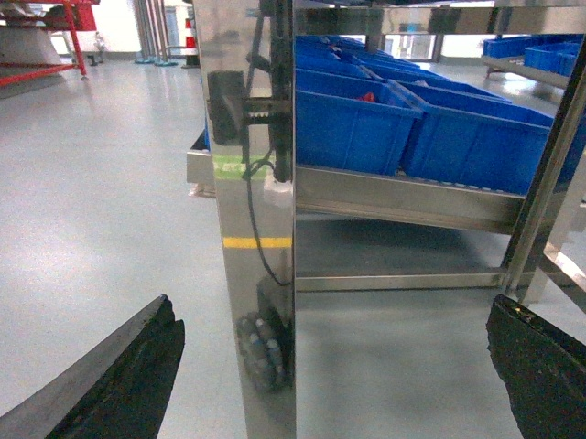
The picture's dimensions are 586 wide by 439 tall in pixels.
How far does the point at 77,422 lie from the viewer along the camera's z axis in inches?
2.43

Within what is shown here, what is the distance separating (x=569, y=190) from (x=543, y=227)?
9.6cm

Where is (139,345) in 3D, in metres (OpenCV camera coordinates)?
(-0.034, 0.025, 0.079)

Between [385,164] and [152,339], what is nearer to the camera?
[152,339]

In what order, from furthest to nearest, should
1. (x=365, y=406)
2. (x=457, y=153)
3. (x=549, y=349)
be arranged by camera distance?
(x=457, y=153) → (x=365, y=406) → (x=549, y=349)

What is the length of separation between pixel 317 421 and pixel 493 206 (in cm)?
62.9

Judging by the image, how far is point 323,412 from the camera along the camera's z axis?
26.56 inches

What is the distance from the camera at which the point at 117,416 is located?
0.233ft

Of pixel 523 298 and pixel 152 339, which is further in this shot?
pixel 523 298

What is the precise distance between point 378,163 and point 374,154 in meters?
0.026

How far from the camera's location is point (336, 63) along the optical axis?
1.427 meters

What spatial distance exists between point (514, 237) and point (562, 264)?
14.3cm

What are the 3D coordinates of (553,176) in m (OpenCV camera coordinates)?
(0.527, -0.108, 0.755)

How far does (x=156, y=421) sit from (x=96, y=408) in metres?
0.024

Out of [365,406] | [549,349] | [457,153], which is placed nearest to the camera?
[549,349]

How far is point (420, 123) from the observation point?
821 millimetres

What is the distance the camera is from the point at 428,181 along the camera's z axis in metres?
0.861

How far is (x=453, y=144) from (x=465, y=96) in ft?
1.206

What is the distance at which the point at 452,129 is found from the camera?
32.38 inches

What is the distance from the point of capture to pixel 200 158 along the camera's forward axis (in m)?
0.775

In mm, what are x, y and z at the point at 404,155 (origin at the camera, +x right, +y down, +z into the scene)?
(253, -177, 888)

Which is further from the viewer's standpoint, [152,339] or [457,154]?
[457,154]

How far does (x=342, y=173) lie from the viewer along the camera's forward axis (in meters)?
0.815
